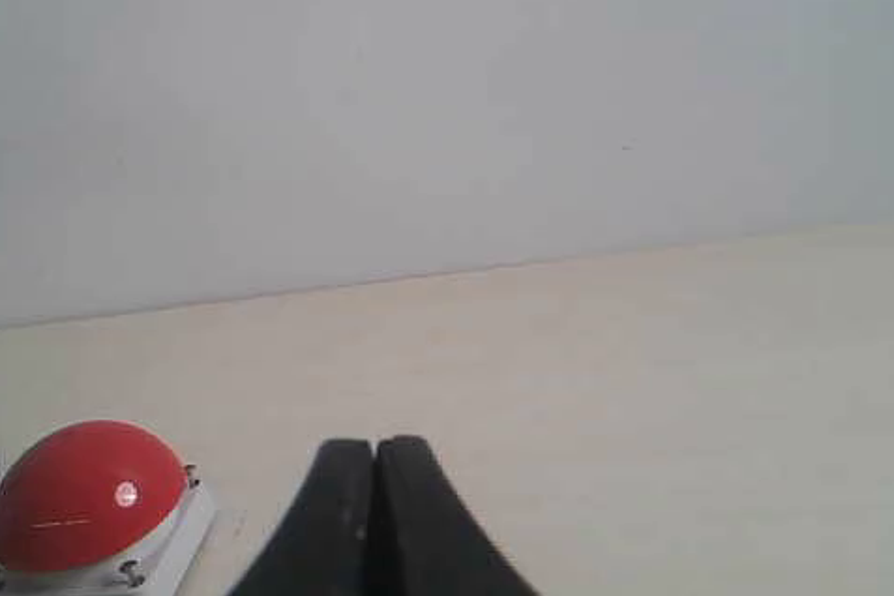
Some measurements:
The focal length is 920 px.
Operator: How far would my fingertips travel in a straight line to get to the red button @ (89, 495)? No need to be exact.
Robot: 0.32 metres
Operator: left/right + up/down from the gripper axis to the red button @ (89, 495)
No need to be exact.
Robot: 0.12 metres to the left and 0.17 metres down
